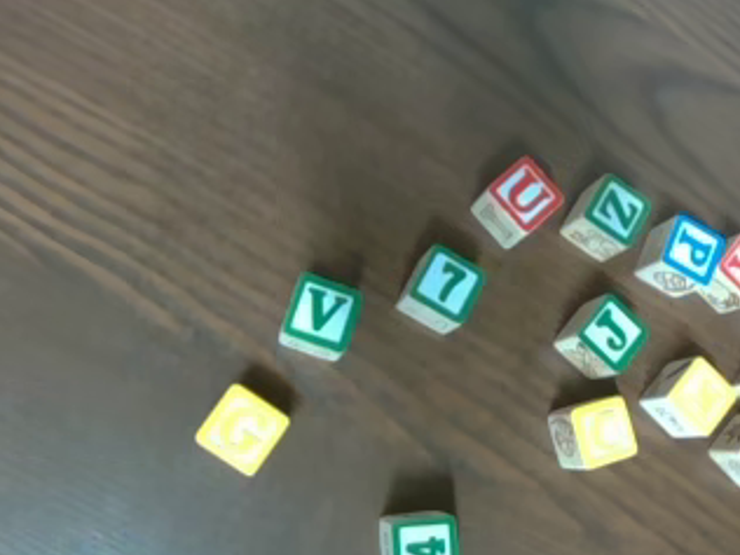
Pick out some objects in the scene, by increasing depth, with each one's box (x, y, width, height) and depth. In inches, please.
yellow letter block: [197, 384, 93, 91], 13.0 in
green letter block: [279, 272, 84, 89], 13.6 in
green letter block: [396, 246, 89, 89], 14.3 in
yellow letter block: [548, 396, 89, 75], 14.5 in
green letter block: [555, 295, 94, 84], 14.9 in
yellow letter block: [639, 356, 99, 82], 15.2 in
green letter block: [562, 176, 89, 86], 15.3 in
blue letter block: [663, 215, 63, 71], 15.6 in

